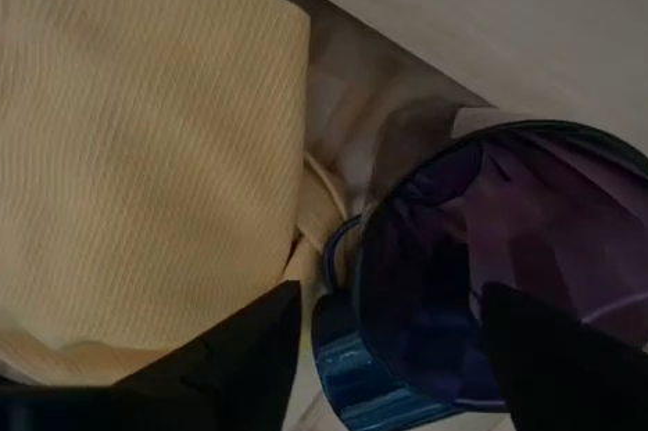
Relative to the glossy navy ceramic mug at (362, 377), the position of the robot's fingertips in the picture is higher.
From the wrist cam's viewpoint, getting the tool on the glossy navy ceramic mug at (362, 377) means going down.
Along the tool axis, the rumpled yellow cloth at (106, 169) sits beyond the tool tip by 9 cm.
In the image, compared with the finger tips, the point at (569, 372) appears lower.
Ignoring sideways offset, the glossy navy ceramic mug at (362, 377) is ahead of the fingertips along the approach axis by 10 cm.
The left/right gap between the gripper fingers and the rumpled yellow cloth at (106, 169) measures 12 cm left.
